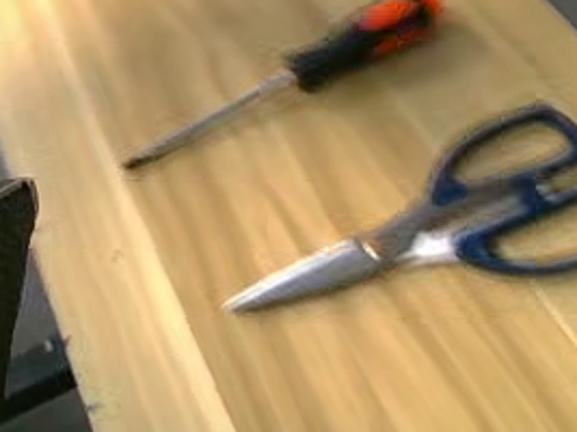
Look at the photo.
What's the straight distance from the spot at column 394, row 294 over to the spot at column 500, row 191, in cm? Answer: Around 6.7 cm.
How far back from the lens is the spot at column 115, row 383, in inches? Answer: Roughly 13.8 in from the viewpoint.
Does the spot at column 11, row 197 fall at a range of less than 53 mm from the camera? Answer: Nope.
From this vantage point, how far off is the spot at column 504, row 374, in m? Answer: About 0.342 m.
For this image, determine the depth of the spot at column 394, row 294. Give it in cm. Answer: About 36.6 cm from the camera.
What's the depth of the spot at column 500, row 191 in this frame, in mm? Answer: Depth: 380 mm.
